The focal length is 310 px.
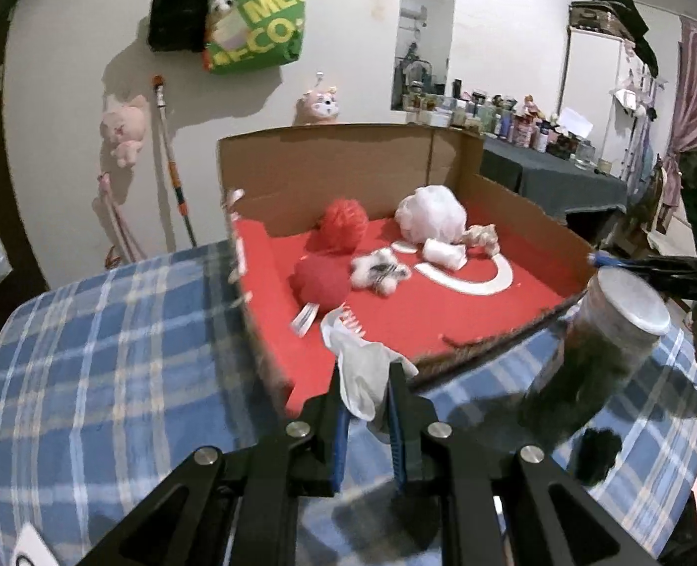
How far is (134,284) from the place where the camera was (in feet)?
0.97

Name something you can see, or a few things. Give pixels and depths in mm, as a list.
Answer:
- red plush [319,280]: 265 mm
- crumpled white cloth [361,362]: 111 mm
- white puff [430,213]: 341 mm
- cardboard box [346,174]: 366 mm
- red knitted ball [342,225]: 322 mm

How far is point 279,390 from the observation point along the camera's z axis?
14.4 cm

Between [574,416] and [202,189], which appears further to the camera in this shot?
[202,189]

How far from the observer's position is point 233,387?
8.02 inches

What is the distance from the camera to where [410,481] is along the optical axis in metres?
0.06

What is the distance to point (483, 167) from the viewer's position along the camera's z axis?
90.1 cm

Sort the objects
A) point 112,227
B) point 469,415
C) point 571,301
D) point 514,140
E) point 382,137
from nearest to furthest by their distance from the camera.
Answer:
1. point 469,415
2. point 571,301
3. point 382,137
4. point 112,227
5. point 514,140

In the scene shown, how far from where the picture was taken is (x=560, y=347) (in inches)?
5.97

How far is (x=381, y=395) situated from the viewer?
0.340ft

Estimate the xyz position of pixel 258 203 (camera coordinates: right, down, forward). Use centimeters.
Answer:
(-10.6, -9.3, 33.9)

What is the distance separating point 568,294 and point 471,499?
0.34 metres

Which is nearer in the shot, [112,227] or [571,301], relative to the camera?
[571,301]

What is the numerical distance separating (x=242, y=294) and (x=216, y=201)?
1.11m

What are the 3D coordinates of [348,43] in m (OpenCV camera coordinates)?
(-0.016, -0.957, 0.939)

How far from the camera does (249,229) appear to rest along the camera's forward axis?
1.065ft

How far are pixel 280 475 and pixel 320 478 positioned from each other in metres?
0.01

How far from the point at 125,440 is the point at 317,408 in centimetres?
18.2
